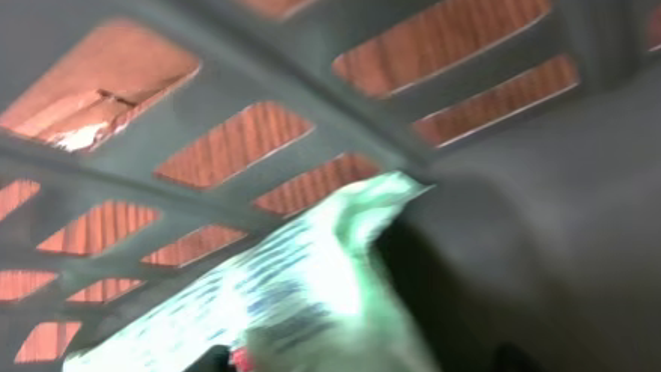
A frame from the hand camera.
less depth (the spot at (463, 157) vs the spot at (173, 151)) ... spot at (173, 151)
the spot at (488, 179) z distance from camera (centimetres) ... 10
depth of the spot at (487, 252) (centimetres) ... 10
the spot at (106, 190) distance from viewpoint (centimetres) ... 8
